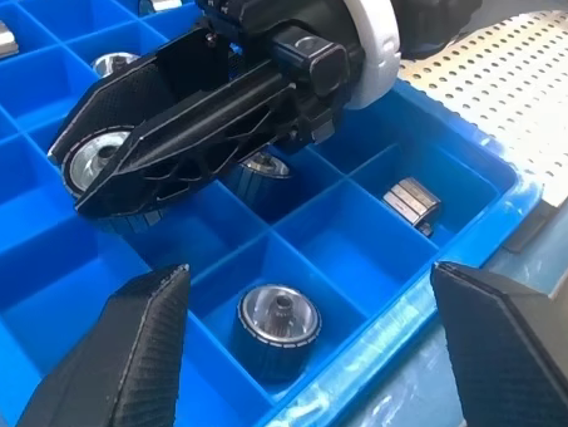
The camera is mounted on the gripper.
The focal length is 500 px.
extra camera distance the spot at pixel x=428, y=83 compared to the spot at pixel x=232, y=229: 16.7cm
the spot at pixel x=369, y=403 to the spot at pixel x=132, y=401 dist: 15.6cm
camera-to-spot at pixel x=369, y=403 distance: 19.9cm
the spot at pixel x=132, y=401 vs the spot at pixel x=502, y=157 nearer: The spot at pixel x=132, y=401
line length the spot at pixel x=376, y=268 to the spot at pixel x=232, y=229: 7.1cm
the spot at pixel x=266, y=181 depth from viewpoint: 23.6cm
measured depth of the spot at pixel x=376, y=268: 23.5cm
